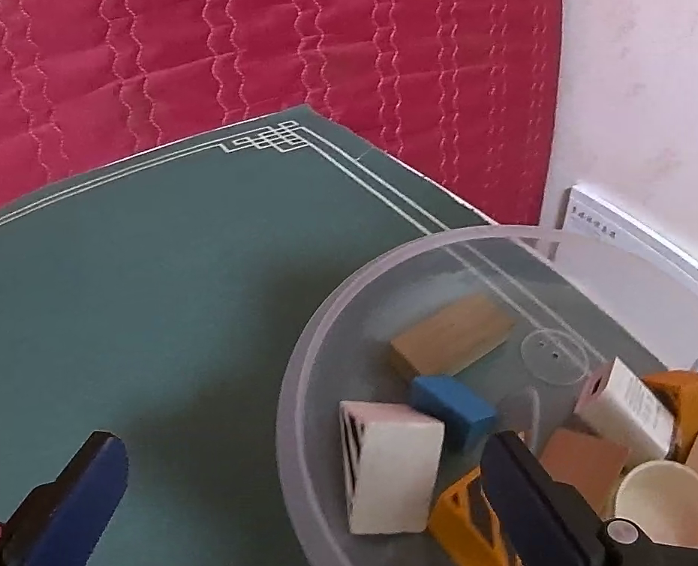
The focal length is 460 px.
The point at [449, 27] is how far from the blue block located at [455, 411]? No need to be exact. 55 centimetres
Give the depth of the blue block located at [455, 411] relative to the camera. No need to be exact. 17 centimetres
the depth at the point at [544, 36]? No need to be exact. 64 centimetres
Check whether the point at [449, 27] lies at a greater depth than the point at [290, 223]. yes
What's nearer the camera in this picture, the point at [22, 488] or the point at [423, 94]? the point at [22, 488]
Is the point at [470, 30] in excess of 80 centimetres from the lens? no
